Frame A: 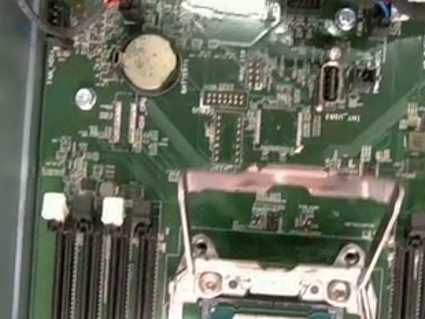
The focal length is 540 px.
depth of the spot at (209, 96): 20.3 centimeters.
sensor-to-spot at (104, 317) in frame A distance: 20.0 centimeters.
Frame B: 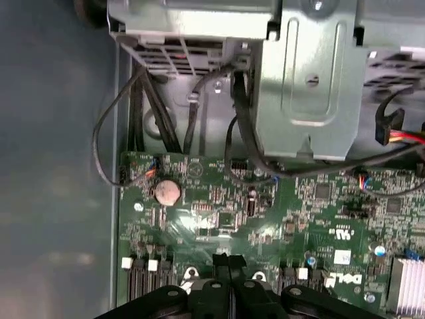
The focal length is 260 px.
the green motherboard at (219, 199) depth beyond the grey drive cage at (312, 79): 9.0 centimeters.
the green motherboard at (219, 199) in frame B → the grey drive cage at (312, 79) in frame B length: 12.0 centimeters.
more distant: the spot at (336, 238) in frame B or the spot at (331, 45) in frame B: The spot at (336, 238) in frame B.
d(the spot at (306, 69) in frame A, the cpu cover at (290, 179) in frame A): 4.1 centimeters.
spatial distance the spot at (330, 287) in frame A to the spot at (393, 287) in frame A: 2.4 centimeters.
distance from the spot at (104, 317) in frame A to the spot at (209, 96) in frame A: 9.0 centimeters.
